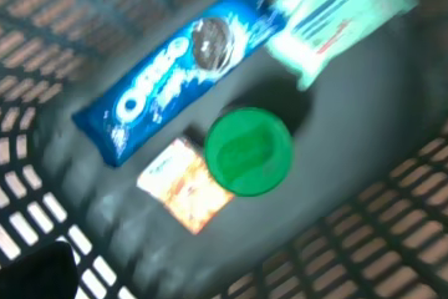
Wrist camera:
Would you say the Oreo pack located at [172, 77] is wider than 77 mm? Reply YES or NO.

NO

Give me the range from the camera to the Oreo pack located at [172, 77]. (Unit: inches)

I'd estimate 13.7 in.

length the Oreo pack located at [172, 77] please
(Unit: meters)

Probably 0.196 m.

